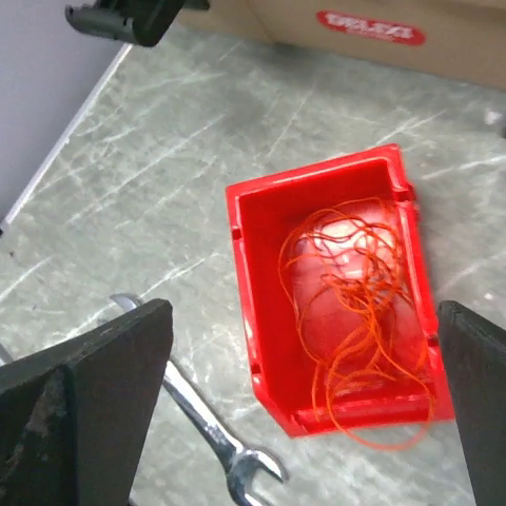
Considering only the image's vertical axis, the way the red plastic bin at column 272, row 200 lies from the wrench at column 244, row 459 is up.
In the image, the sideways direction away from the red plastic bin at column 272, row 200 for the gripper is right.
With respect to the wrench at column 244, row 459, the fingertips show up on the right side of the frame.
